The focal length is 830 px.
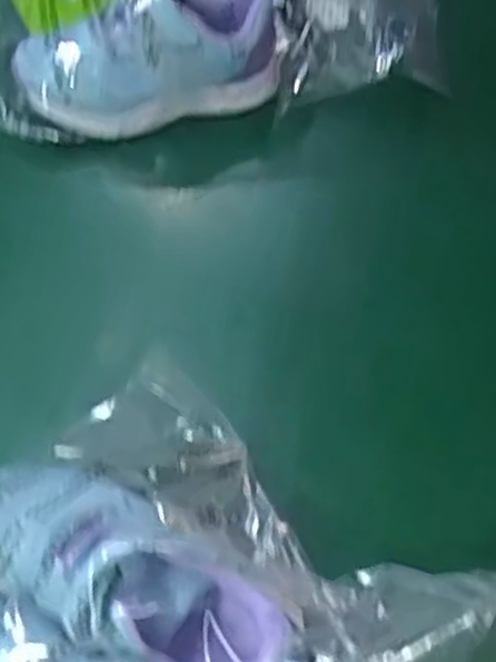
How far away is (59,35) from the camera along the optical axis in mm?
582

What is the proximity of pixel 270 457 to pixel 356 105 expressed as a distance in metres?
0.272

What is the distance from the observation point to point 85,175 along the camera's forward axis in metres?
0.590

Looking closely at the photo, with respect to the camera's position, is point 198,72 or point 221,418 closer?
point 221,418

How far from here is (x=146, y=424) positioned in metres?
0.464

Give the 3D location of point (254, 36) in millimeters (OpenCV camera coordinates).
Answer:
(7, -194, 594)

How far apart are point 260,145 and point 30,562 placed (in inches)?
14.48

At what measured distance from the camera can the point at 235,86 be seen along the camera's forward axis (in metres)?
0.607

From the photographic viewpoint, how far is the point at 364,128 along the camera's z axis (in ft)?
1.966

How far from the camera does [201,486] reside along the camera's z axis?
0.420 m

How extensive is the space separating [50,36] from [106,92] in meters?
0.046

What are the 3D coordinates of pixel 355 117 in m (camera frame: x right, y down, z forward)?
(0.077, -0.146, 0.597)

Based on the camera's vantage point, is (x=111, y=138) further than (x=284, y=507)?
Yes

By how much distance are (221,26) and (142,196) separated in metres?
0.124

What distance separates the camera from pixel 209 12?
23.10 inches

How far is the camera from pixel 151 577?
36.3cm

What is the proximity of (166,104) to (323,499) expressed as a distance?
11.98 inches

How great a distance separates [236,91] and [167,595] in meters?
0.373

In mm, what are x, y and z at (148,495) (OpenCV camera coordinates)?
(-44, 74, 372)

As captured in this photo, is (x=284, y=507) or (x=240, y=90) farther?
(x=240, y=90)

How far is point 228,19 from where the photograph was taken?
0.589 m
